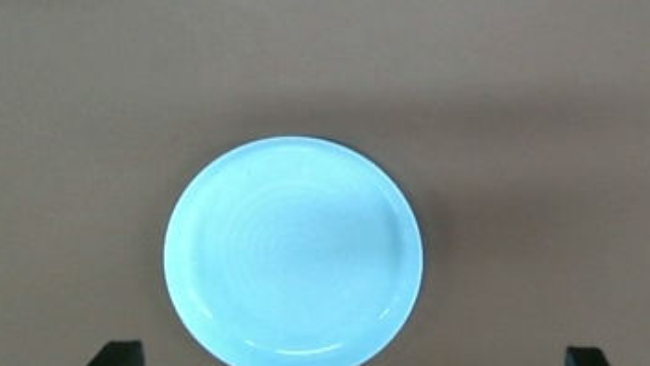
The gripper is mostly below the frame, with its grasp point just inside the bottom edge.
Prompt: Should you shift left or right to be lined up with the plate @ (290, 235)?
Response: left

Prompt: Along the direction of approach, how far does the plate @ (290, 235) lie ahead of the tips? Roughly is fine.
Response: roughly 0.35 m

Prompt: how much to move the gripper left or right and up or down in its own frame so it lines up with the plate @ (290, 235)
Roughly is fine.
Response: left 0.07 m, then down 0.08 m

